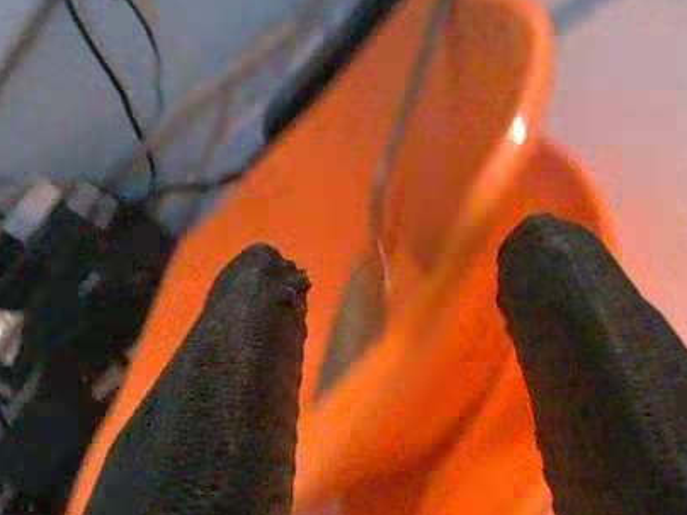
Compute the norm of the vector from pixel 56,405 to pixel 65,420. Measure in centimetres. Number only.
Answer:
0.9
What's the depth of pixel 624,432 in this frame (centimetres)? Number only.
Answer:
6.5
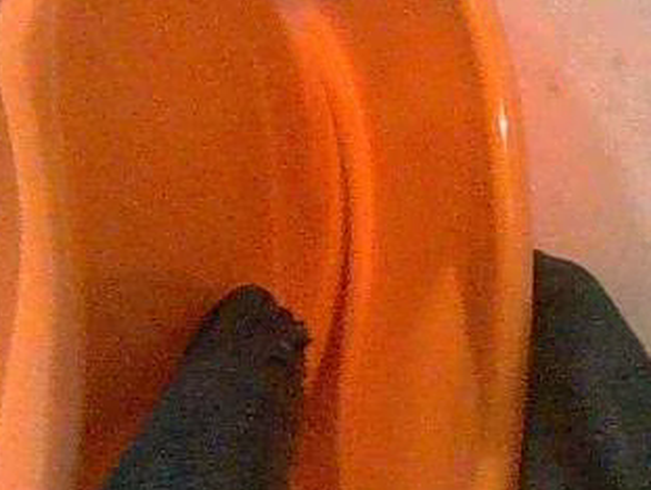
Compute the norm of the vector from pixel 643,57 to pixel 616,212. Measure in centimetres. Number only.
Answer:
1.9
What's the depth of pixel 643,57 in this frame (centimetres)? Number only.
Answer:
10.1
